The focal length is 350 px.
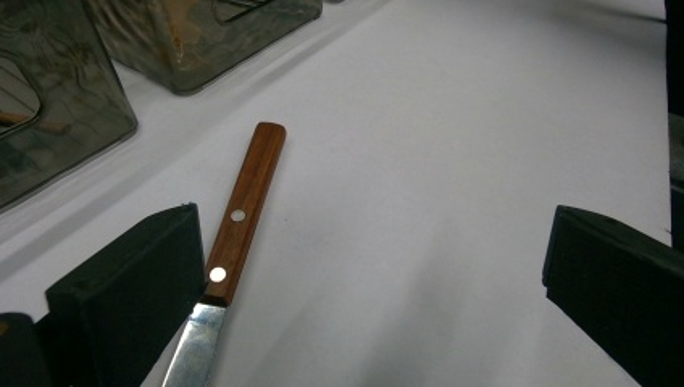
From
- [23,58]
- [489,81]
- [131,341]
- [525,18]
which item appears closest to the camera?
[131,341]

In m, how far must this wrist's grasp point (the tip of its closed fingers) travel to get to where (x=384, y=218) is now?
0.055

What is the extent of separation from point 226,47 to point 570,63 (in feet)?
0.864

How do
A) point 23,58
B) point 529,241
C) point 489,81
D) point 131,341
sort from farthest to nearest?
point 489,81 → point 529,241 → point 23,58 → point 131,341

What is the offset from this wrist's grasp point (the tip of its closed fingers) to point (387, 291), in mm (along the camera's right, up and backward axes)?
(9, -33, -31)

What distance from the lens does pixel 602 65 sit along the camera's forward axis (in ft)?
0.924

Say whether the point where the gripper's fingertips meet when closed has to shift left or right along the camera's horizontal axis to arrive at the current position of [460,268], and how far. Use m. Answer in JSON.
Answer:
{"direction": "right", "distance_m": 0.043}

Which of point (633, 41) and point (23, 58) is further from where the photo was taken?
point (633, 41)

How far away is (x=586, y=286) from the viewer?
7.2 centimetres

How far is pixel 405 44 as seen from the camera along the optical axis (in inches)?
10.79

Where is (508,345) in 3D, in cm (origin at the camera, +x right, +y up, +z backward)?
(6.5, -5.9, -13.5)

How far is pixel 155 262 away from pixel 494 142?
0.196 meters

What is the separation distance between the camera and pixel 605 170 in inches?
8.02

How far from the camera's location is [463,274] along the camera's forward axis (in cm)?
15.3

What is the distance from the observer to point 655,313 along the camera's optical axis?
59 millimetres

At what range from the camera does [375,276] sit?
14.8cm

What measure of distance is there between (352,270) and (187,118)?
0.424 feet

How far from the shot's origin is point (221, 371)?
0.121 metres

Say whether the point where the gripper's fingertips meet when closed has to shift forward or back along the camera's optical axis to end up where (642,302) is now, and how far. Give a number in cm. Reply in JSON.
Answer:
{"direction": "back", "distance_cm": 5.2}

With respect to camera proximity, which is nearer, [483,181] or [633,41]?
[483,181]

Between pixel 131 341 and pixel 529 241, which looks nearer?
pixel 131 341

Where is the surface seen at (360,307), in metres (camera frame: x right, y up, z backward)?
(0.007, -0.045, -0.140)

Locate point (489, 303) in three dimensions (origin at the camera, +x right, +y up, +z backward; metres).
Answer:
(0.061, -0.046, -0.145)

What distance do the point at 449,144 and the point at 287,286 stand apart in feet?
0.410

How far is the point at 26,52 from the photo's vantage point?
0.430 ft

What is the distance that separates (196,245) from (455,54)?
0.257 meters

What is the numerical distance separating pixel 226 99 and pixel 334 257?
0.124 meters
